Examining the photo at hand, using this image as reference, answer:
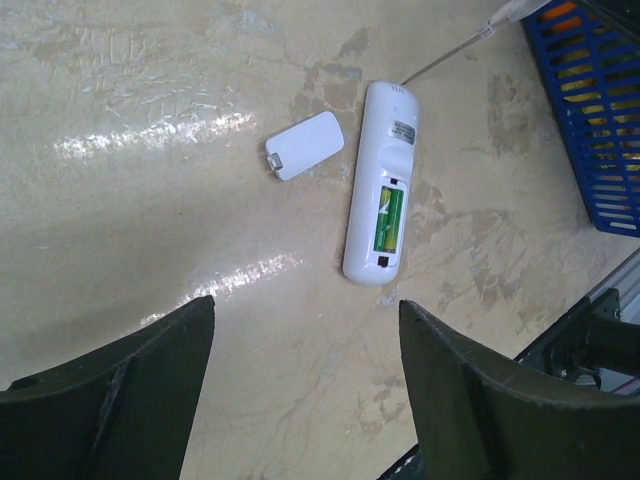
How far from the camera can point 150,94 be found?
0.197m

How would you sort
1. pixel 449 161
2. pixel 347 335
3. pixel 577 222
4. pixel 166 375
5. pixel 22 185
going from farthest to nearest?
pixel 577 222
pixel 449 161
pixel 347 335
pixel 22 185
pixel 166 375

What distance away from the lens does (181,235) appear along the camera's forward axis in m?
0.212

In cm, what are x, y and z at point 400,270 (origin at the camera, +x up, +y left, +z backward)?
(-2.2, -5.9, -31.1)

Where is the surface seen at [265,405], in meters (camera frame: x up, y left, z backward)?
(-0.105, 0.039, -0.250)

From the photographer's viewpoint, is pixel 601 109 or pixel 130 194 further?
pixel 601 109

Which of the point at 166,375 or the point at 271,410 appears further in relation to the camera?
the point at 271,410

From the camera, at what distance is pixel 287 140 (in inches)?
9.31

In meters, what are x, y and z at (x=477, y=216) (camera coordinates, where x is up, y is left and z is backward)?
(0.025, -0.142, -0.365)

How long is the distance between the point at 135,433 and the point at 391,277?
0.215 meters

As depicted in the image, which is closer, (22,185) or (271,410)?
(22,185)

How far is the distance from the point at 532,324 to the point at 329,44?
14.72 inches

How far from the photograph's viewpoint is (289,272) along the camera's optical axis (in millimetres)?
253

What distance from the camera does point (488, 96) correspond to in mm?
361

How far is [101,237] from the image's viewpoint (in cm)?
19.0

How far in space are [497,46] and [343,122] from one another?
204 mm

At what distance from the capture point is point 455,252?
35.0 centimetres

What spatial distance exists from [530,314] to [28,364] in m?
0.452

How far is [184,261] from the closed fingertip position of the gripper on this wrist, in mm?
97

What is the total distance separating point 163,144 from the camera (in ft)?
0.666

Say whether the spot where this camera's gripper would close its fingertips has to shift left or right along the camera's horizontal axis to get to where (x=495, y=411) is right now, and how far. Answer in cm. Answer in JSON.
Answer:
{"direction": "right", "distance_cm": 3.7}

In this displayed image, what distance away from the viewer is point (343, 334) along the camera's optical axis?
0.283 m

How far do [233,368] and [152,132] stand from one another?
5.57 inches

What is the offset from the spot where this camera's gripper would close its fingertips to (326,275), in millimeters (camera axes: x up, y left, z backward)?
(2, -8, -122)

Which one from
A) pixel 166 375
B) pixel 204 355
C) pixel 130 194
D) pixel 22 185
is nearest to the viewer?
pixel 166 375

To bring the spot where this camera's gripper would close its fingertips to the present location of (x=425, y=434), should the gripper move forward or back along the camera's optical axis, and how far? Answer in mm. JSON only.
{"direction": "back", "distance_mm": 39}

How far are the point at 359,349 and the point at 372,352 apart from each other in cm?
1.4
